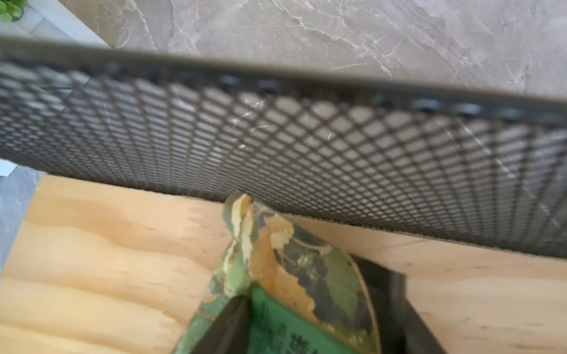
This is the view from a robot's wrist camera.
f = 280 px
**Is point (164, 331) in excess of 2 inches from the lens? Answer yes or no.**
yes

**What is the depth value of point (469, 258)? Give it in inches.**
around 3.8 inches

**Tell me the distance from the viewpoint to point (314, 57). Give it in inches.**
around 11.9 inches

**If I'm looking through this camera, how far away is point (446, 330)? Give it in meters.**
around 0.093 meters

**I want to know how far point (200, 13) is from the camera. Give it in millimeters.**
around 330 millimeters

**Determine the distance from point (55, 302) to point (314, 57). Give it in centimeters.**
around 27.7 centimeters

